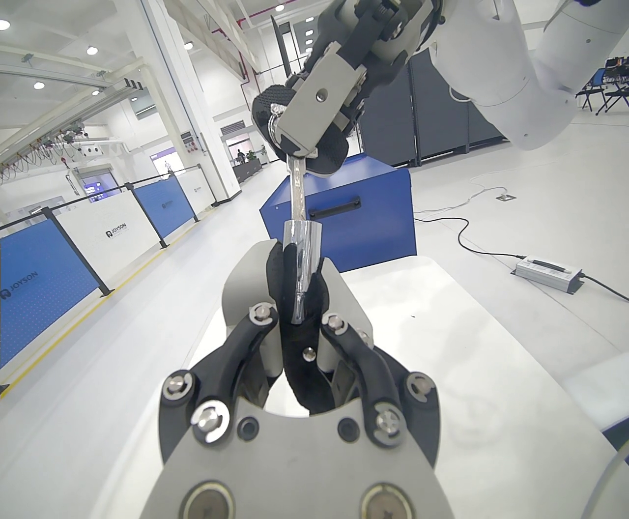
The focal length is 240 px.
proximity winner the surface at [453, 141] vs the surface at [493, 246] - The surface at [493, 246]
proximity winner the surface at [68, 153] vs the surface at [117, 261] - The surface at [117, 261]
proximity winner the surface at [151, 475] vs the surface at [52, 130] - The surface at [151, 475]
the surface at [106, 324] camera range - 2.2 metres
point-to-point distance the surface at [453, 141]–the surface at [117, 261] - 5.1 metres
